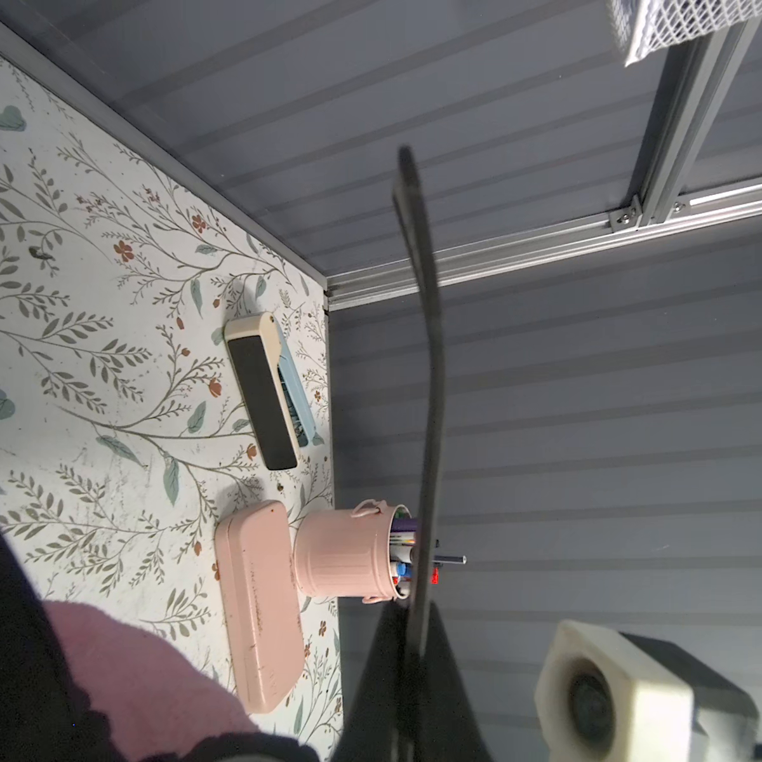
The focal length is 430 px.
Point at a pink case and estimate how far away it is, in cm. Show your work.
Location: (251, 533)
Opposite edges: (224, 612), (298, 603)
Size in pixels = √((298 − 224)² + (612 − 603)²) = 75 px
True size ≈ 6.9 cm
Depth = focal length × true size ÷ size in pixels = 430 × 6.9 ÷ 75 = 39.6 cm
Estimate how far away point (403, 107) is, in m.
0.375
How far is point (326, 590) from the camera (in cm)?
47.1
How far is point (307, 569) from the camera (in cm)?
46.7
